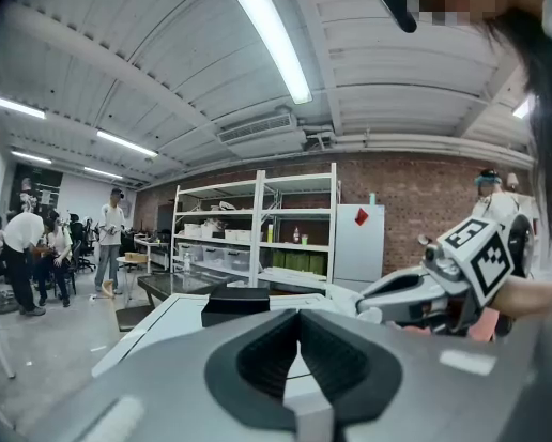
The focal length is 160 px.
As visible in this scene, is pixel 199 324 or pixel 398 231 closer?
pixel 199 324

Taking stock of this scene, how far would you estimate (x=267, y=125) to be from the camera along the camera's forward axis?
216.7 centimetres

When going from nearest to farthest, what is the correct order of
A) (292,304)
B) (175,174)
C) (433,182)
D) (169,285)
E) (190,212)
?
1. (292,304)
2. (169,285)
3. (433,182)
4. (190,212)
5. (175,174)

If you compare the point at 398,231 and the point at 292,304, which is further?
the point at 398,231

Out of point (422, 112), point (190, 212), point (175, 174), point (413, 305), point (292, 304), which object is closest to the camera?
point (413, 305)

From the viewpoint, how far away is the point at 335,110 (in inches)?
69.59

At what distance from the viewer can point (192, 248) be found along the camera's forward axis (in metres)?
2.60

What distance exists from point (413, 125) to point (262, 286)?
3530 mm

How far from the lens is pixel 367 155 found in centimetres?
224.4

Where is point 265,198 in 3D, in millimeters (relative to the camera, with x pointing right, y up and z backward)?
(-178, 391, -2801)

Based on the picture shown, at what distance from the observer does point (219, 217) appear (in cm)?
294.4

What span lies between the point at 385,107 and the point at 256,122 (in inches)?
72.53

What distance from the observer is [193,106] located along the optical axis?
6.782 ft

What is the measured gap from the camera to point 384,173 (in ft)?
6.91

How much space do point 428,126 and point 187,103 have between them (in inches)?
145.69

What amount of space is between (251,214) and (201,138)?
80.48 inches

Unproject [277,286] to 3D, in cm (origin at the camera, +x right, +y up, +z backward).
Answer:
(1.5, -104.6, -246.8)

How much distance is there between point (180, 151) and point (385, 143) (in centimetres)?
417.5

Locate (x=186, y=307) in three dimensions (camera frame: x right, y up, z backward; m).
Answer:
(-0.398, -0.372, -0.613)

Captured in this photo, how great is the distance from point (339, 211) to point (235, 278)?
182.8 centimetres

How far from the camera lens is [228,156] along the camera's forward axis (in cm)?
374.5

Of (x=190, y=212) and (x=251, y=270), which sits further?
(x=190, y=212)

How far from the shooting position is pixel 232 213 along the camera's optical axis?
7.862 feet
